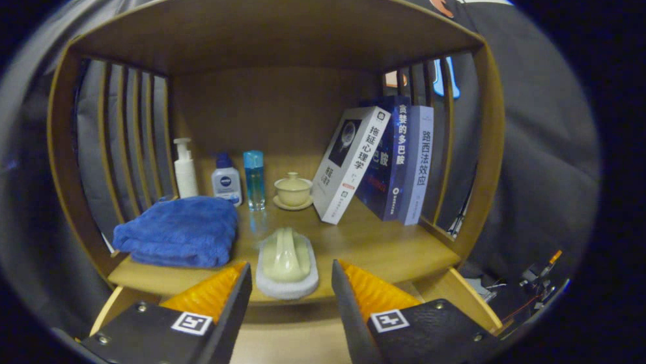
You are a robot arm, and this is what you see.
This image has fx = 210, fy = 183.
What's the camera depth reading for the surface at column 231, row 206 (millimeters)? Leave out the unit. 345
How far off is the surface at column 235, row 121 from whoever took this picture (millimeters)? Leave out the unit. 446
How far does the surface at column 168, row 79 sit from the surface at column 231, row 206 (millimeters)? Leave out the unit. 379
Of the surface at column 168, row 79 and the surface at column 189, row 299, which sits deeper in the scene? surface at column 168, row 79
